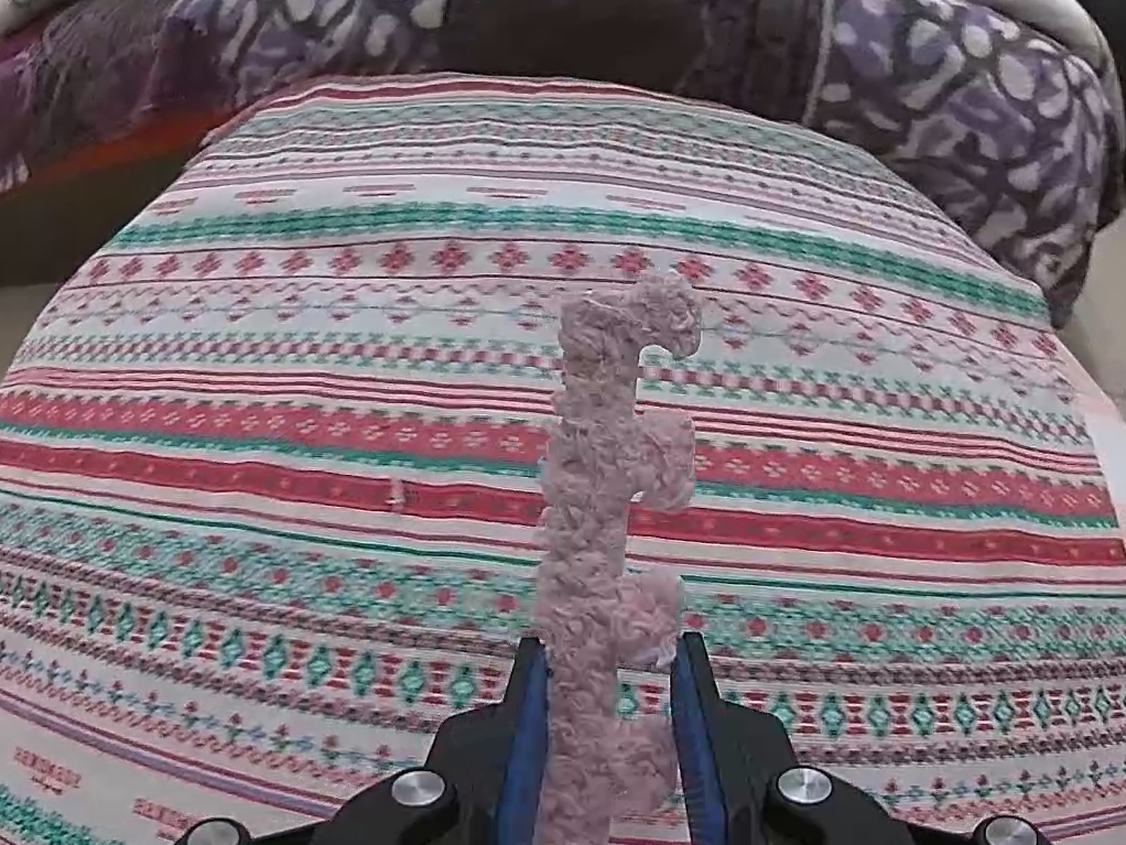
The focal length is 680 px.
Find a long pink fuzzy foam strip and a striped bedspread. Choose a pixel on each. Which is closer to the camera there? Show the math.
Long pink fuzzy foam strip: pixel (609, 537), depth ≈ 11.6 cm
Striped bedspread: pixel (240, 537), depth ≈ 23.4 cm
Comparison: 11.6 < 23.4
Closer: long pink fuzzy foam strip
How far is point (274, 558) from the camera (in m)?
0.232
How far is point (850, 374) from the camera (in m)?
0.283
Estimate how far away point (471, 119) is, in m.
0.369
